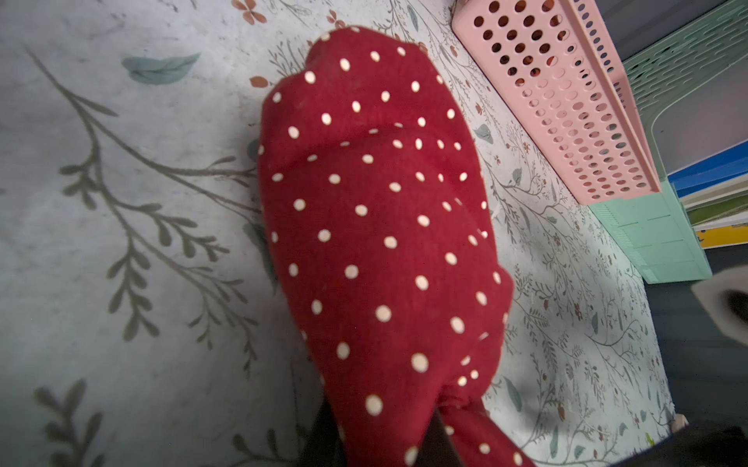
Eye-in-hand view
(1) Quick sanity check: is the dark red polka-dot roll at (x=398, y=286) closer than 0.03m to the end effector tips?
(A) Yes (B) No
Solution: B
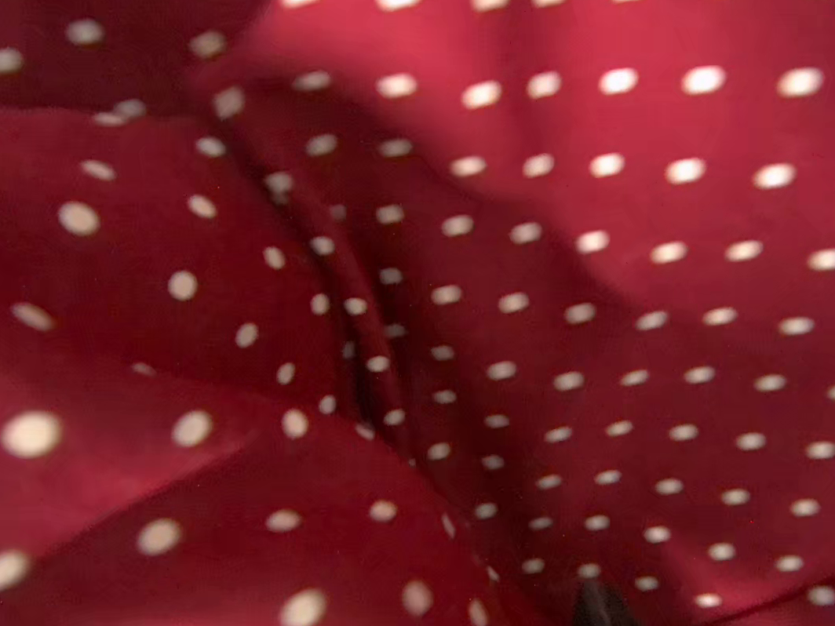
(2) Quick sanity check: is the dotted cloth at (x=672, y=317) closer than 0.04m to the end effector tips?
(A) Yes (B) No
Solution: B
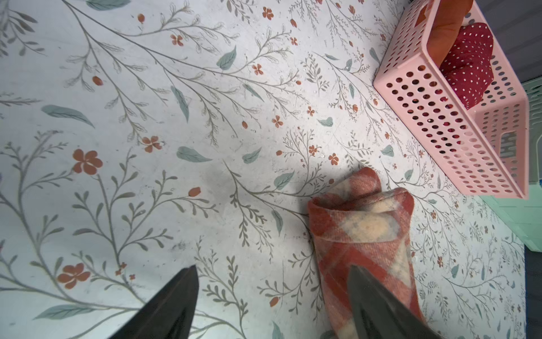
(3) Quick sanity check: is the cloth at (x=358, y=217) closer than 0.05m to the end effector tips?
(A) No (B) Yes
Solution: A
